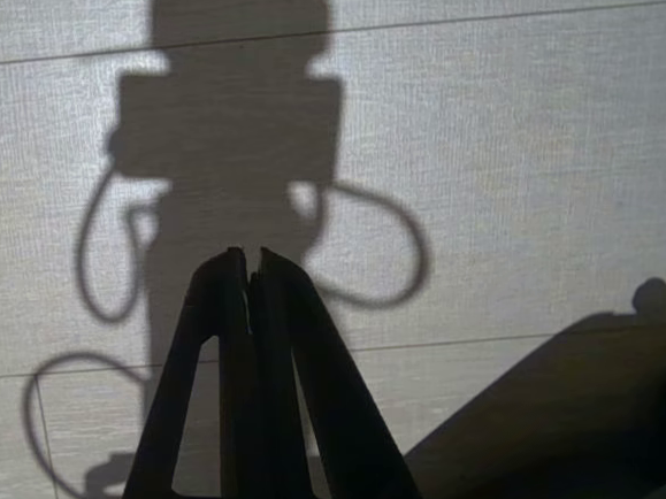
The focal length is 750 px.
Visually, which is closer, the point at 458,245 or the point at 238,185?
the point at 238,185

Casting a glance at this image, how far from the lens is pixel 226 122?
44.8 cm

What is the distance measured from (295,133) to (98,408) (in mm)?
221

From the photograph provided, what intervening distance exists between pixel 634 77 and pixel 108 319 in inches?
13.58

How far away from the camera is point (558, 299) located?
0.514 m

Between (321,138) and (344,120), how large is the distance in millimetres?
17

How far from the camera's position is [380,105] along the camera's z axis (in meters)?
0.462

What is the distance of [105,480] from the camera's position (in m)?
0.493

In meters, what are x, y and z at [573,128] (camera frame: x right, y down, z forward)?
(0.138, -0.071, 0.485)

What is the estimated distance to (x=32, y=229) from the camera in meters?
0.442

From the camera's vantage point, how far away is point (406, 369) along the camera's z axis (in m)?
0.509

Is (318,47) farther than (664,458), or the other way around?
(664,458)

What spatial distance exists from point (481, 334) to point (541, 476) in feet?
0.378

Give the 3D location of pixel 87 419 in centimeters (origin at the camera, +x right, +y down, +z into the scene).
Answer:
(-16.5, 11.4, 48.0)

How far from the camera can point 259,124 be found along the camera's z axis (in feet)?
1.482

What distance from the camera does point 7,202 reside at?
43.5 cm

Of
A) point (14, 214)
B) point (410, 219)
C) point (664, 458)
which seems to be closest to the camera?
point (14, 214)

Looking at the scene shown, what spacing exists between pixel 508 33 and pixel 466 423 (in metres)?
0.249

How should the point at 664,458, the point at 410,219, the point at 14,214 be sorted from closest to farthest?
the point at 14,214, the point at 410,219, the point at 664,458

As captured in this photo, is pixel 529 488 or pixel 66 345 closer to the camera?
pixel 66 345

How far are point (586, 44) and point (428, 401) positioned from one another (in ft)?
0.776

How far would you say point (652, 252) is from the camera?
0.515 m

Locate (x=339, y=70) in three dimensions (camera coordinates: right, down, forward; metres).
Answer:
(0.002, -0.103, 0.452)
